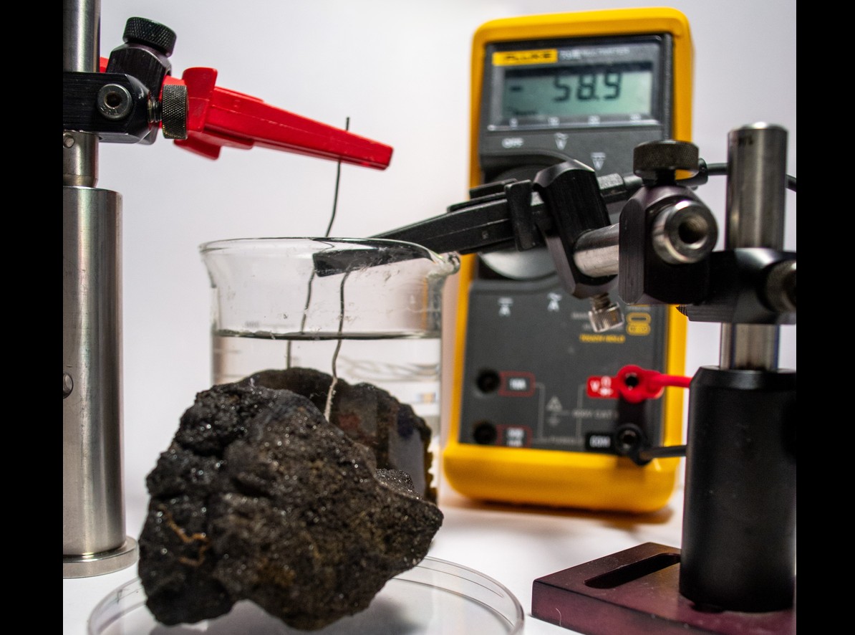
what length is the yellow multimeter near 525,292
18.4 centimeters
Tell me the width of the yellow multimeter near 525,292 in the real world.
8.5 centimeters
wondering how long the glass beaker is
8.3 centimeters
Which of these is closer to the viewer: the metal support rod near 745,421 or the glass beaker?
The metal support rod
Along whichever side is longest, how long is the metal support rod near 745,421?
12.0 centimeters
